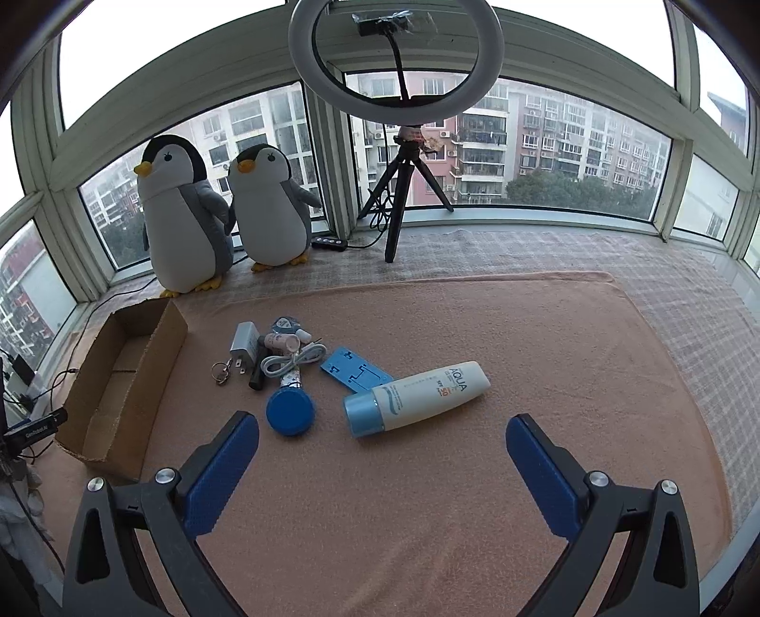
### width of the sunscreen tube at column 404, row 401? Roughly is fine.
4 centimetres.

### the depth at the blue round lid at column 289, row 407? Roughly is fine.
27 centimetres.

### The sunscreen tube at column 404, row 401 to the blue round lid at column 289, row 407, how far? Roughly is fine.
11 centimetres.

